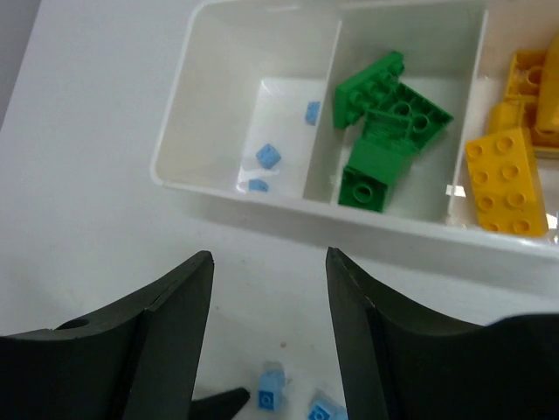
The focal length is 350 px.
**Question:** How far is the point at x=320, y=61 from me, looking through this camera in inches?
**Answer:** 11.2

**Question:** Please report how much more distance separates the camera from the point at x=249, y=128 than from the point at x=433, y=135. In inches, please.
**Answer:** 3.8

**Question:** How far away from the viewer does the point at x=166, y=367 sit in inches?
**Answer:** 3.6

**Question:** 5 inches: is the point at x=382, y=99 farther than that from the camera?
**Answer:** Yep.

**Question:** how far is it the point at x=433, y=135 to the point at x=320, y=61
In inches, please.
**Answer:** 4.5

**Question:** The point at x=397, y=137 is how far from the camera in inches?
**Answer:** 8.9

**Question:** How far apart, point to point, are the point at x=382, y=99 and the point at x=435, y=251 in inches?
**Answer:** 4.5

